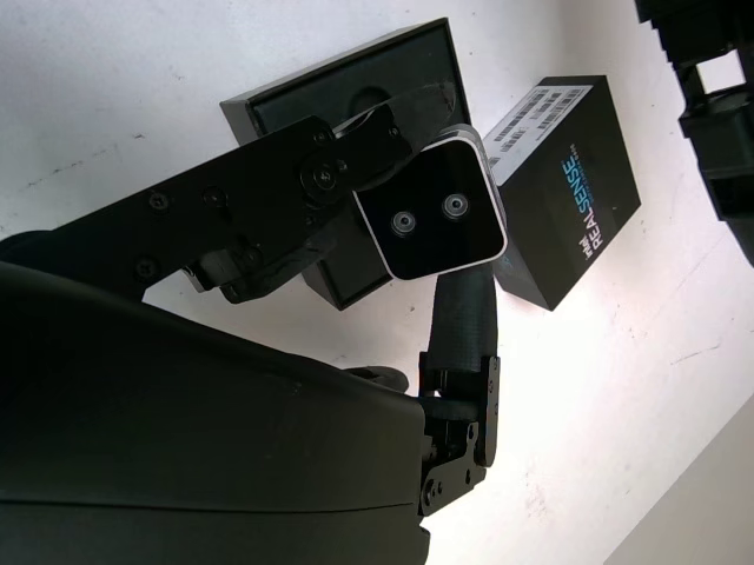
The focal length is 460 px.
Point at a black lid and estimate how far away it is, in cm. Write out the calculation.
Position in the image: (564, 188)
Endpoints: (555, 78), (571, 287)
Size in the image = √((571 − 555)² + (287 − 78)²) = 210 px
True size ≈ 11.7 cm
Depth = focal length × true size ÷ size in the image = 460 × 11.7 ÷ 210 = 25.6 cm
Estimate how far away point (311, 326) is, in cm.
23.0
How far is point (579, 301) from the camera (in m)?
0.349
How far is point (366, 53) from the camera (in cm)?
16.3
